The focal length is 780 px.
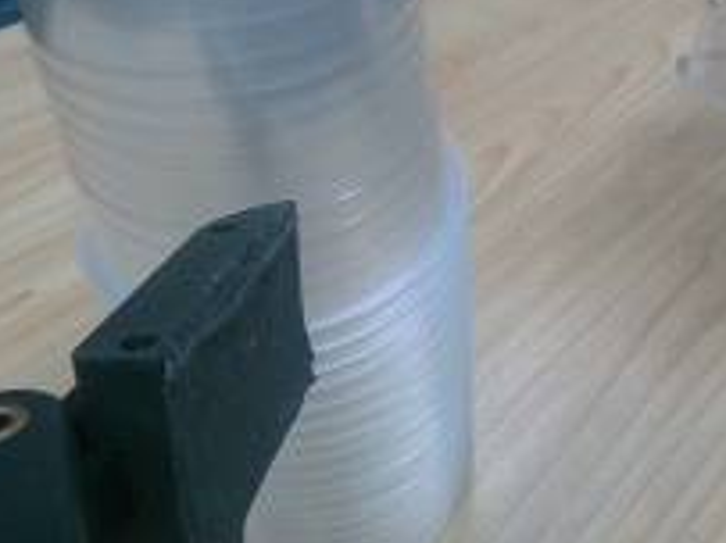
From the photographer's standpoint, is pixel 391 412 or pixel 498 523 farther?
pixel 498 523

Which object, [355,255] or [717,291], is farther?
[717,291]

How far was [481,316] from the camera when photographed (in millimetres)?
244

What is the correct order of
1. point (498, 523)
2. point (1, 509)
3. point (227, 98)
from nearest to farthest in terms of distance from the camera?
point (1, 509) → point (227, 98) → point (498, 523)

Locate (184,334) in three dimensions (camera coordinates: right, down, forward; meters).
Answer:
(-0.015, 0.005, 0.072)

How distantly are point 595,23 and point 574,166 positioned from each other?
0.123 meters

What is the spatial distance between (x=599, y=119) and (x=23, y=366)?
228mm

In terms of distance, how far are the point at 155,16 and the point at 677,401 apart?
174 millimetres

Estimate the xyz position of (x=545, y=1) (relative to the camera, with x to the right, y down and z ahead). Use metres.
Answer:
(0.097, -0.144, 0.397)

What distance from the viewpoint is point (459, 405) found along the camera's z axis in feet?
0.568

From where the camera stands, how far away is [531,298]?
248 mm

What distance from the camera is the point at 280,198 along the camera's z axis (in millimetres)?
118

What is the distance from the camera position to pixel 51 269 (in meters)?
0.281

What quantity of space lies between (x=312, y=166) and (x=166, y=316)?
0.155ft

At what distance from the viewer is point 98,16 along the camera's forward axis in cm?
10.3

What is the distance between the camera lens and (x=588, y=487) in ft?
0.650

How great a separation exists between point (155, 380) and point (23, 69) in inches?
14.10

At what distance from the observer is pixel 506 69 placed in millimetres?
351

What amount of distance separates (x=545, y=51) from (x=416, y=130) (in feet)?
0.843

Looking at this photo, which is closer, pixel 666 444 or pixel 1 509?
pixel 1 509

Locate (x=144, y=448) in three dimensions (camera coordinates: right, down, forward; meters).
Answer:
(-0.018, 0.015, 0.070)

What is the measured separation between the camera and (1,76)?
379 millimetres

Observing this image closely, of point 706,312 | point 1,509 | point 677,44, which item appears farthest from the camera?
point 677,44
